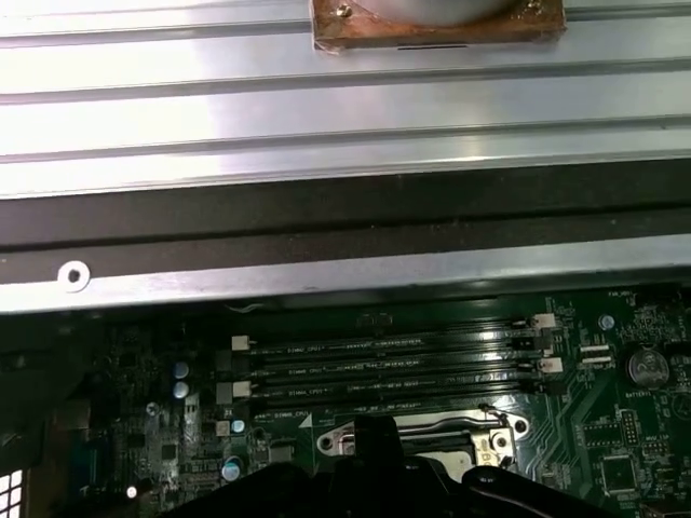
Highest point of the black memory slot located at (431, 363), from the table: 0.028 m
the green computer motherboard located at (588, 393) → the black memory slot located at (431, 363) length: 0.081 m
